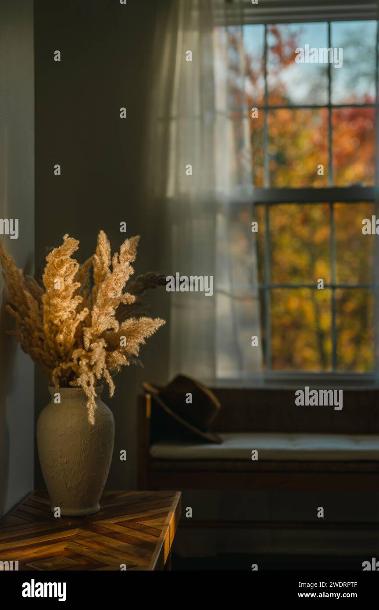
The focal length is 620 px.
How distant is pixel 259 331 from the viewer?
3.47 m

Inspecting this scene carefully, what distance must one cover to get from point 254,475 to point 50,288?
1.55 meters

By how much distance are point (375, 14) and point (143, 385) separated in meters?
2.51

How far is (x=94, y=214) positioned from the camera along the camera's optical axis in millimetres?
3609

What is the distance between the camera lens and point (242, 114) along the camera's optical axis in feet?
11.5

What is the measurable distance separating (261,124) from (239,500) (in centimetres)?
217

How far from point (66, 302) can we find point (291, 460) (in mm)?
1550

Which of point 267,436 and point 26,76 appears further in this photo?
point 267,436

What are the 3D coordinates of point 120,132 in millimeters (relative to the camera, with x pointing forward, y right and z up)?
(3607, -401, 1007)

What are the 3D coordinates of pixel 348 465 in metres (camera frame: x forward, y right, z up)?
(2.75, 0.71, -0.72)

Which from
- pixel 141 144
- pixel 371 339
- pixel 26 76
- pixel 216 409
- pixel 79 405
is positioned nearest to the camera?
pixel 79 405

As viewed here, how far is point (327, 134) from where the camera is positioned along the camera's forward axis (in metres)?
3.73

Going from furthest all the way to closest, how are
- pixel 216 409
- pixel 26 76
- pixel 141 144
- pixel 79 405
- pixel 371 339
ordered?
pixel 371 339
pixel 141 144
pixel 216 409
pixel 26 76
pixel 79 405

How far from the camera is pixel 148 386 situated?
10.3 feet

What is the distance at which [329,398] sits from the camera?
3316 mm

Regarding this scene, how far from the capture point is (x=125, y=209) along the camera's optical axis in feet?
11.8

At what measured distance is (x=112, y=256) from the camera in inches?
134

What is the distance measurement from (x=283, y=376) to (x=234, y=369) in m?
0.32

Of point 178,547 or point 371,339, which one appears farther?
point 371,339

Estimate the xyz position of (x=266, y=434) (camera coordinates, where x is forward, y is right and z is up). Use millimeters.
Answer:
(3184, 396, -667)

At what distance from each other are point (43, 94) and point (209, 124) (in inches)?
39.5

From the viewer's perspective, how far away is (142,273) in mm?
3543
